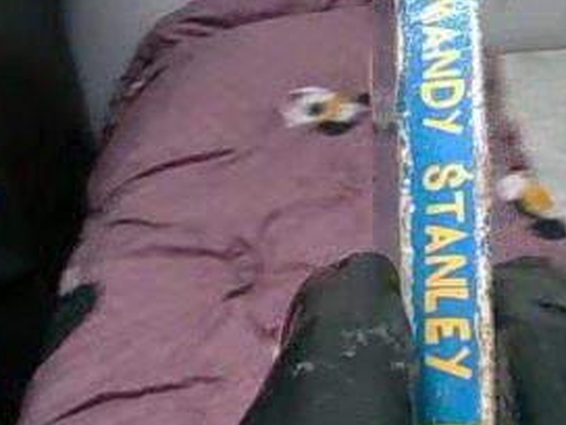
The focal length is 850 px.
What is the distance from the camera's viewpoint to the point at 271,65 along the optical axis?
1.104 meters

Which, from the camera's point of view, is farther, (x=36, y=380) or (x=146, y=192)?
(x=146, y=192)

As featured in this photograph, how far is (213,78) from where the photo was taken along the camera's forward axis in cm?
109.1

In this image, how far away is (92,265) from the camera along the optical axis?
839mm

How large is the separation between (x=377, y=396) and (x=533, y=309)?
21mm

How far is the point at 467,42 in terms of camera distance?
9.0 centimetres

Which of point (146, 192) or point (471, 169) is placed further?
point (146, 192)

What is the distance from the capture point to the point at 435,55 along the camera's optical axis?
9.0 cm

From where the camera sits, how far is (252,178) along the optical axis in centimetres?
92.1

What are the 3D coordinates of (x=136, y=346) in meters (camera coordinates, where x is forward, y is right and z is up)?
(0.712, -0.120, -0.111)

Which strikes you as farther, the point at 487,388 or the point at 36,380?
the point at 36,380

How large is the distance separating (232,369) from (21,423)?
17.0 cm

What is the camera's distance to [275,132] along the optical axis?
1.005m

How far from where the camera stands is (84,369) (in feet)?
2.293

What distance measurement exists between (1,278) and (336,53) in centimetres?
50.2

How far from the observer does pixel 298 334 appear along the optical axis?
0.261ft

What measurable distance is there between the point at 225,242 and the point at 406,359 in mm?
756

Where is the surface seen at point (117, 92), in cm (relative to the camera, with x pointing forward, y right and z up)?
(128.6, -24.0, 17.4)

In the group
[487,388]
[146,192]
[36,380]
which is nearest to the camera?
[487,388]

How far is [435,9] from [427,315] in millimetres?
35

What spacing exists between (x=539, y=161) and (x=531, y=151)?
0.032 m

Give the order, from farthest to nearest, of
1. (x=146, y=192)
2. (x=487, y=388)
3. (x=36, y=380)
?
(x=146, y=192) > (x=36, y=380) > (x=487, y=388)

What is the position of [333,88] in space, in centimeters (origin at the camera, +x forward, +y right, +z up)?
(108.0, 6.5, 15.6)
